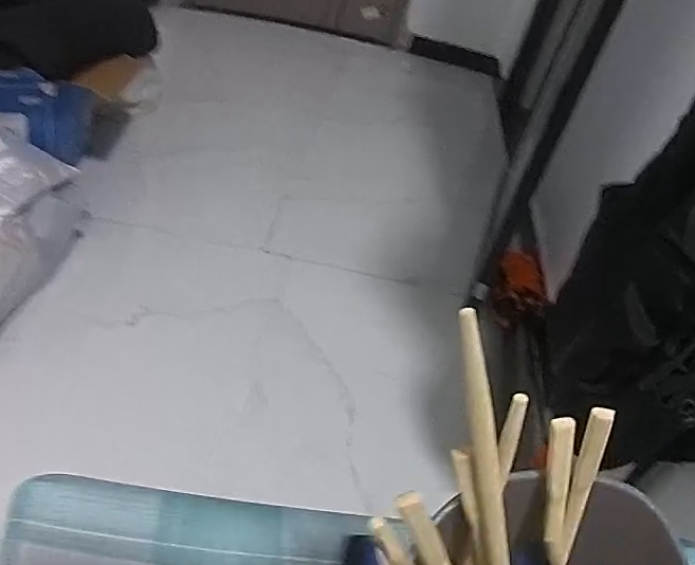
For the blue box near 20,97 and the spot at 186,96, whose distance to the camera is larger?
The spot at 186,96

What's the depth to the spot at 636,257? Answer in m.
Roughly 0.516 meters

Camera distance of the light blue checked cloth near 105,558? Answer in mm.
Roughly 312 millimeters

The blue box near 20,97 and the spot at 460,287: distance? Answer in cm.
Roughly 94.1 centimeters

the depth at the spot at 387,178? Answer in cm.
Roughly 158.3 centimeters

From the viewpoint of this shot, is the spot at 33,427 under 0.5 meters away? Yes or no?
No

